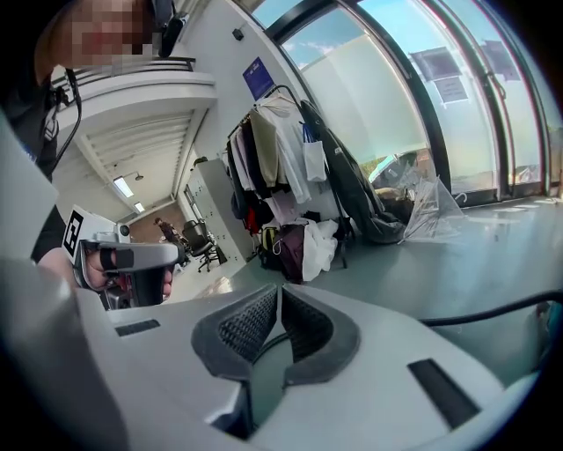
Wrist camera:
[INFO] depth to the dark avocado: Not visible.
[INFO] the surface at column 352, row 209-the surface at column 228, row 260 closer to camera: The surface at column 352, row 209.
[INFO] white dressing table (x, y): No white dressing table in this image.
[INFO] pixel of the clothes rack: column 281, row 167
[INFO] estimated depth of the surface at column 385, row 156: 1035 mm.
